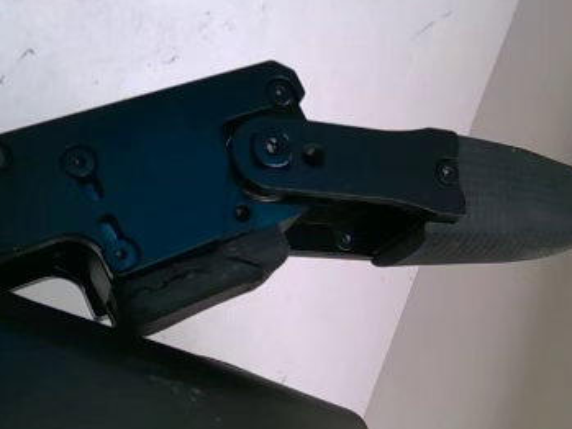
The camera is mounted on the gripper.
more remote of the spot at 535,400 and the spot at 413,143:
spot at 535,400
depth reading for the spot at 412,176 (cm):
9.1
which farther the spot at 94,46 or the spot at 412,169:
spot at 94,46
the spot at 113,212 depth value (cm):
8.2
